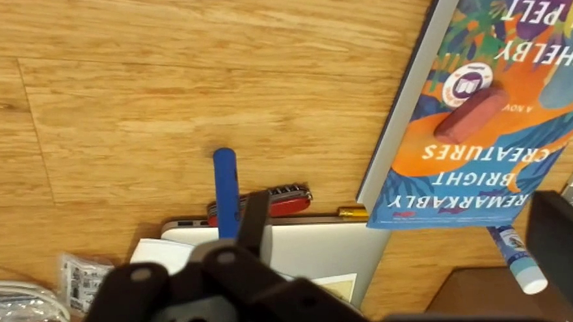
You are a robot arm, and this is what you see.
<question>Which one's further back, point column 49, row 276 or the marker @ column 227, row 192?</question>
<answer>point column 49, row 276</answer>
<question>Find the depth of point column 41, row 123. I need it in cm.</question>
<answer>~33.7 centimetres</answer>
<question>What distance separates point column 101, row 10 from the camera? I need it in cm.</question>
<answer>~29.0 centimetres</answer>
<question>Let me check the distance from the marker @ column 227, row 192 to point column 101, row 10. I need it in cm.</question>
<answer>~14.1 centimetres</answer>
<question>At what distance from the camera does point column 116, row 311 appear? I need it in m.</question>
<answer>~0.098 metres</answer>
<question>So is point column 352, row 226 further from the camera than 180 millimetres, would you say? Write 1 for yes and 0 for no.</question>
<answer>1</answer>
